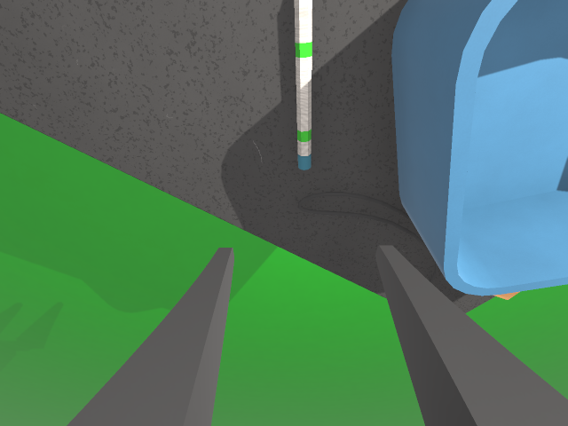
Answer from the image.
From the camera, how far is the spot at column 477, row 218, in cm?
24 centimetres or so.
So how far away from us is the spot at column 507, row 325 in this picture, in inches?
The depth is 62 inches.
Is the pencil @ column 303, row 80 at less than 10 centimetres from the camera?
No.
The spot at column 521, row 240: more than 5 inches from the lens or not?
Yes.
